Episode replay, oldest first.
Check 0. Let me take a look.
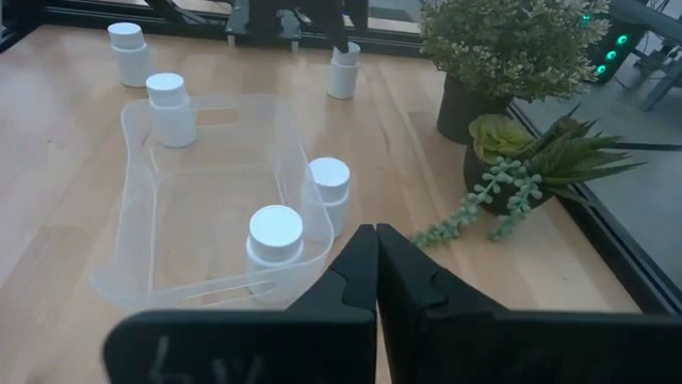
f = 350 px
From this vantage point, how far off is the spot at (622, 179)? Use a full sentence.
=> Looking through the camera, the spot at (622, 179) is about 2105 mm away.
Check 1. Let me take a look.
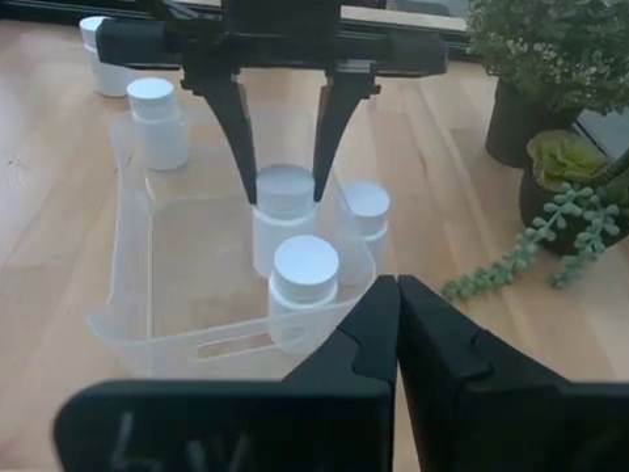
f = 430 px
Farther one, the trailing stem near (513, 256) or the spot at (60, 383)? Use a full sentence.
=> Looking at the trailing stem near (513, 256) and the spot at (60, 383), the one further back is the trailing stem near (513, 256).
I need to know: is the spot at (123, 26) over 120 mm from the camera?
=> yes
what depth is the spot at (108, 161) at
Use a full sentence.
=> Along the camera's viewing axis, the spot at (108, 161) is 402 mm out.
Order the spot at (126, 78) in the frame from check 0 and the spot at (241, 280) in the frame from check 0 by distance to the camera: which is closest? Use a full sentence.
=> Comparing the spot at (126, 78) in the frame from check 0 with the spot at (241, 280) in the frame from check 0, the nearer to the camera is the spot at (241, 280) in the frame from check 0.
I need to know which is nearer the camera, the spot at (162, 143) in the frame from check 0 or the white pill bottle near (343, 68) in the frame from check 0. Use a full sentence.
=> Looking at the spot at (162, 143) in the frame from check 0 and the white pill bottle near (343, 68) in the frame from check 0, what sits nearer the lens is the spot at (162, 143) in the frame from check 0.
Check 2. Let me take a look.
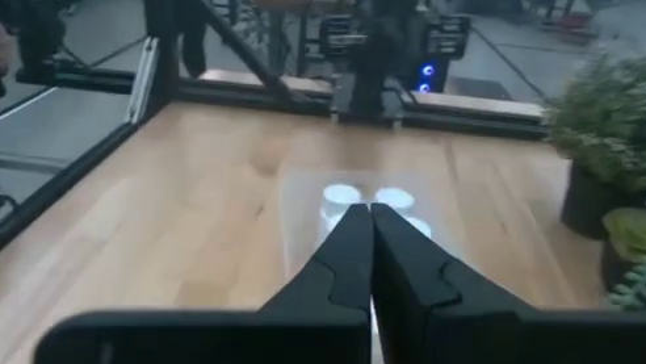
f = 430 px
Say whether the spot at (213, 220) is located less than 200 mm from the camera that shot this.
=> no
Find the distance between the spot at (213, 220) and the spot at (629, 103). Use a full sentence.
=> distance from the spot at (213, 220) to the spot at (629, 103) is roughly 438 mm
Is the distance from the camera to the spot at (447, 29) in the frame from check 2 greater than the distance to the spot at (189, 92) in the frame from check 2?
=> no
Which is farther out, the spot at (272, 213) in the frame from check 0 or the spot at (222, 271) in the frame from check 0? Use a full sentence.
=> Out of the spot at (272, 213) in the frame from check 0 and the spot at (222, 271) in the frame from check 0, the one further from the camera is the spot at (222, 271) in the frame from check 0.
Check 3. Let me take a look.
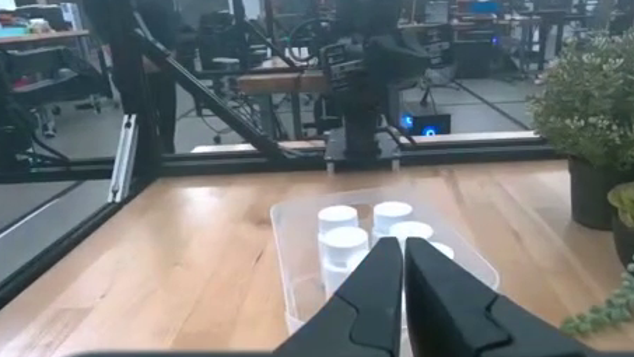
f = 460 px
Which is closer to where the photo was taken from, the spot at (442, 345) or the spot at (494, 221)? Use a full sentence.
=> Comparing how far the spot at (442, 345) and the spot at (494, 221) are from the camera, the nearer is the spot at (442, 345).
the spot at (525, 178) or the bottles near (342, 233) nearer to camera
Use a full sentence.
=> Comparing the spot at (525, 178) with the bottles near (342, 233), the nearer to the camera is the bottles near (342, 233).
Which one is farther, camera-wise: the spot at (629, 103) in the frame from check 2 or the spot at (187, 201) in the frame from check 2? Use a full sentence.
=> For the spot at (629, 103) in the frame from check 2 versus the spot at (187, 201) in the frame from check 2, the deeper object is the spot at (187, 201) in the frame from check 2.
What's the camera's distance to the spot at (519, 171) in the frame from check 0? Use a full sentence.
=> Seen from the camera, the spot at (519, 171) in the frame from check 0 lies at a depth of 325 mm.
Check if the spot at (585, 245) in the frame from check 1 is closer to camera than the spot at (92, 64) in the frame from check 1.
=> yes
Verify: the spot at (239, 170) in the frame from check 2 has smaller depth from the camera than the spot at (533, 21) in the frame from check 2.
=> yes
